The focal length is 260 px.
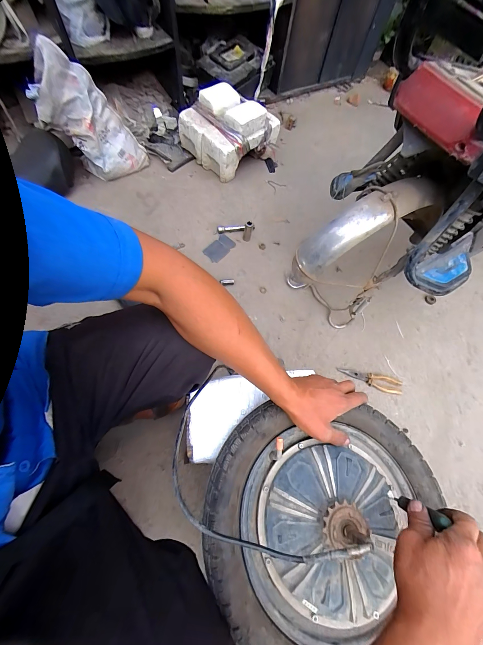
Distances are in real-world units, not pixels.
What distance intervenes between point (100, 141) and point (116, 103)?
34.9 centimetres

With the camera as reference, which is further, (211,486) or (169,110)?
(169,110)

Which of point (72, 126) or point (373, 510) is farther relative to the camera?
point (72, 126)

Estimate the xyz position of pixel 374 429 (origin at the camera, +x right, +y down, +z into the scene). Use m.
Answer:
(0.220, 0.176, 0.426)

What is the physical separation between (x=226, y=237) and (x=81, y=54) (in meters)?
0.790

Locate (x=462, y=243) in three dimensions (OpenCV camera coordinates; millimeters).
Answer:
(510, -181, 594)

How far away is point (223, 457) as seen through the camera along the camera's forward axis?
0.390 metres

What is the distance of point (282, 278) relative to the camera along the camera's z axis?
3.063 ft

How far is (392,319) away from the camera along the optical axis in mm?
898

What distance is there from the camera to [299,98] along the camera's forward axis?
1875 mm

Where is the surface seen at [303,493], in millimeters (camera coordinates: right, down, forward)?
(88, 245, 370)

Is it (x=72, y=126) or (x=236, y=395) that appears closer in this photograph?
(x=236, y=395)

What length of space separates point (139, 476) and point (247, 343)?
53.6 centimetres

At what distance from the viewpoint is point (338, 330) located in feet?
2.833

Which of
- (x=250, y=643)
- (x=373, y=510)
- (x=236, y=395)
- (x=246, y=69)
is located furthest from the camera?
(x=246, y=69)

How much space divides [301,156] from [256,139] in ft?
0.920

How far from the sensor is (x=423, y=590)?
9.69 inches

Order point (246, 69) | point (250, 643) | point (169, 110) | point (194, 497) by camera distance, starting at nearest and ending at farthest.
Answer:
point (250, 643) < point (194, 497) < point (169, 110) < point (246, 69)

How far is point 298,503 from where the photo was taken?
14.28 inches

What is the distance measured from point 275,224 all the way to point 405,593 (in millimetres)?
1055

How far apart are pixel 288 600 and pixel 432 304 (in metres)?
0.982

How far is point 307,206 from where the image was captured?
115.7cm

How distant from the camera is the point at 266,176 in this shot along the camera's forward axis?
4.076ft
